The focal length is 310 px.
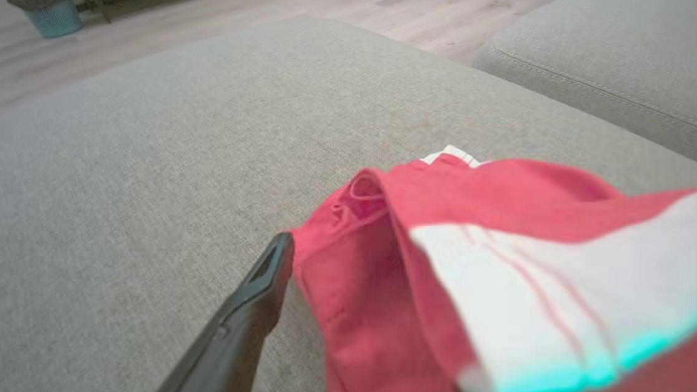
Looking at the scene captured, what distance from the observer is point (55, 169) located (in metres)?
0.209

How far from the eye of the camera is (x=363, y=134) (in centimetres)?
21.3

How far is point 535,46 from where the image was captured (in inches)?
16.37

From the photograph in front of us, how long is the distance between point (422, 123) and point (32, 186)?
27.2 centimetres

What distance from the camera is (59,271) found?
153 millimetres

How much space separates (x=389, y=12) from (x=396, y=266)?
5.549ft

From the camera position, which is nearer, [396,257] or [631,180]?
[396,257]

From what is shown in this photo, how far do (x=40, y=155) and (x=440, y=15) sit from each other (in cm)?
166.7

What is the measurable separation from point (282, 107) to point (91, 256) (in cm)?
15.6

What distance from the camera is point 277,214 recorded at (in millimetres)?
165

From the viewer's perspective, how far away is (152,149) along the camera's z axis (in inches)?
8.40

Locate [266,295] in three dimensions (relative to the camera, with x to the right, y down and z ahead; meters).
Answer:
(-0.022, 0.027, 0.080)

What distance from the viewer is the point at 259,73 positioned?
0.947 ft

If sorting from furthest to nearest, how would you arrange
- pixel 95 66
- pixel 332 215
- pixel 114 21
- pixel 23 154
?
pixel 114 21
pixel 95 66
pixel 23 154
pixel 332 215

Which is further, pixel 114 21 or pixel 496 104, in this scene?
pixel 114 21

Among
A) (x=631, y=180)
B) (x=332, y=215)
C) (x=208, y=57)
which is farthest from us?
(x=208, y=57)

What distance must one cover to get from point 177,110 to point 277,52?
13.1 cm

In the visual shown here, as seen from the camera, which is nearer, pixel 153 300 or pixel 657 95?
pixel 153 300

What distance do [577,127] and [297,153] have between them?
0.696ft

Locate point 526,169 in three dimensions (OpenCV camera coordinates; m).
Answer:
(0.092, -0.014, 0.158)

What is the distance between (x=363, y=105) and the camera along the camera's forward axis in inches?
9.46

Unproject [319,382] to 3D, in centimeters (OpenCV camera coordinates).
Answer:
(-1.1, 6.9, 10.9)

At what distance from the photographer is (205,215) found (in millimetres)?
168
